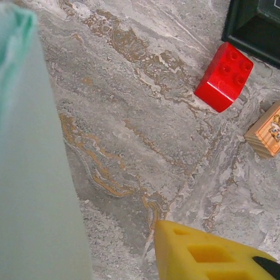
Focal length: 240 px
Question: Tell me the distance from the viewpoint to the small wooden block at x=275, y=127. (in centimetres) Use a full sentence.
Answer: From the viewpoint of this photo, the small wooden block at x=275, y=127 is 21.8 cm away.

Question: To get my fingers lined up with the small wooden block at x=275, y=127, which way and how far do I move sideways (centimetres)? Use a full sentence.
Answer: Lining my fingers up with the small wooden block at x=275, y=127 takes a sideways move of 15.2 cm right.

